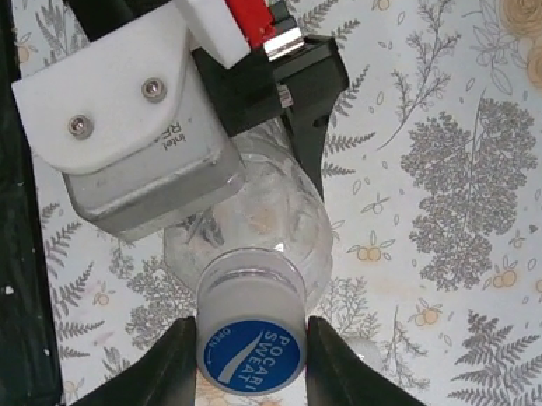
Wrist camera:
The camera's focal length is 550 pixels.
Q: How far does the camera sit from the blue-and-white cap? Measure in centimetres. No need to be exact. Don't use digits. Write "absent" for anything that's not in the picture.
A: fourteen centimetres
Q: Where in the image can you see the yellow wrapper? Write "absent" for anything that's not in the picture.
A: absent
